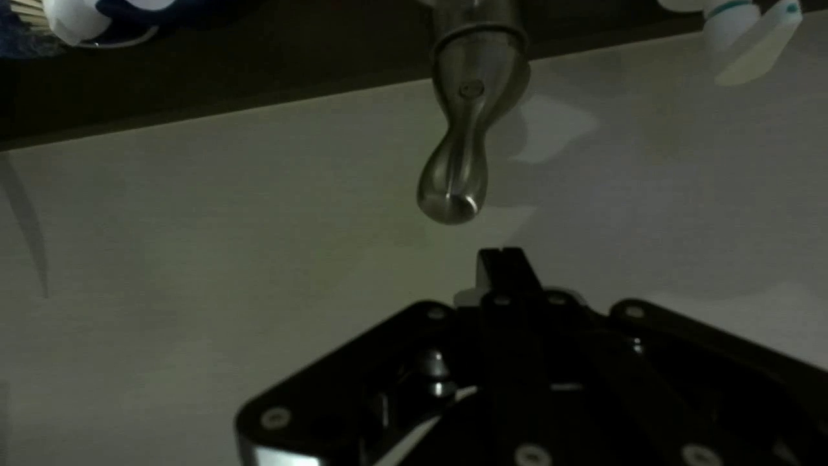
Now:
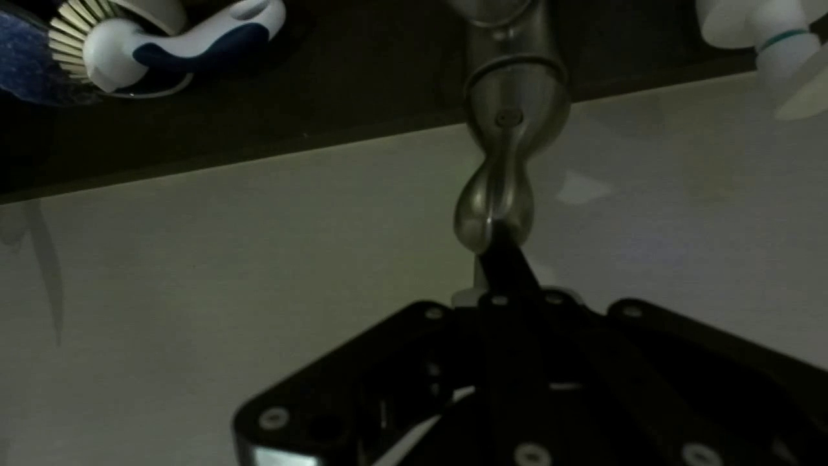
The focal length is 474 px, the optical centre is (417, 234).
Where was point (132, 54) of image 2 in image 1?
[95, 6]
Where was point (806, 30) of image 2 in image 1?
[750, 1]
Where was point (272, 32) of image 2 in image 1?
out of view
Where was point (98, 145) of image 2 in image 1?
[65, 98]
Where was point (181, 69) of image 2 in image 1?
[146, 21]
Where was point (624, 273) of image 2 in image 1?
[579, 224]
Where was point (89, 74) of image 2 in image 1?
[52, 26]
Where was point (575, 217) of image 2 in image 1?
[537, 171]
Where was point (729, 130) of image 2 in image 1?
[682, 88]
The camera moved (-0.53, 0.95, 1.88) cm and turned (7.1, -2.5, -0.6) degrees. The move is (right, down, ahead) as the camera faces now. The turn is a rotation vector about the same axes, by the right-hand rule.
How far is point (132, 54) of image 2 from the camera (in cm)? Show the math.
In image 1: (95, 6)
Lens distortion: small
With the camera's turn undone = (95, 6) rotated by (-7.1, 2.5, 0.6) degrees = (141, 77)
Shift in y = 77 − 54 = 23 px
Pixels from centre = 77 − 234 = -157 px
Depth = (focal length × move down − pixels from centre × move ahead) / shift = (474 × 0.95 − (-157) × 1.88) / 23 = (450.3 − (-295.16)) / 23 = 745.46 / 23 = 32.4 cm
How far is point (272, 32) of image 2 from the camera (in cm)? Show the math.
In image 1: out of view, so can't triangulate
Depth ≈ 33.4 cm
